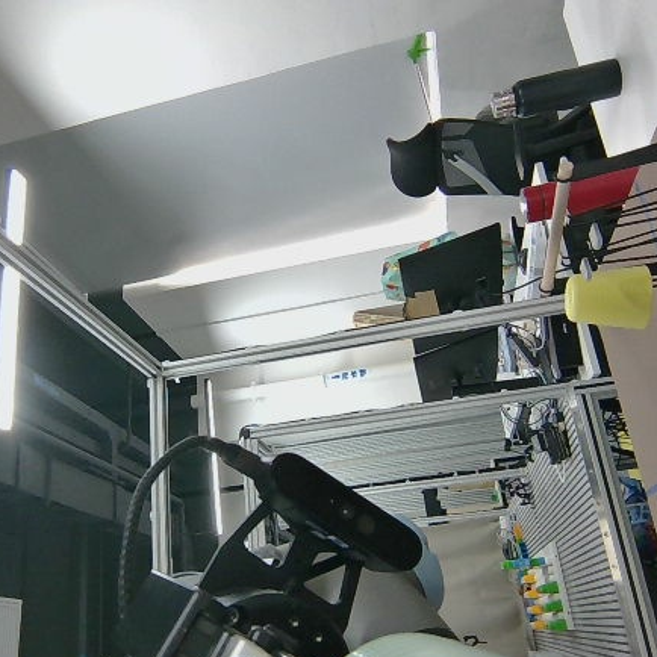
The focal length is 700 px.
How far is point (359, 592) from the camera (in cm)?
39.5
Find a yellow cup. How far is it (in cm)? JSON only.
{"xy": [615, 298], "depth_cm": 81.2}
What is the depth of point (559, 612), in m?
2.53
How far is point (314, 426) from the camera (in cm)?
223.5
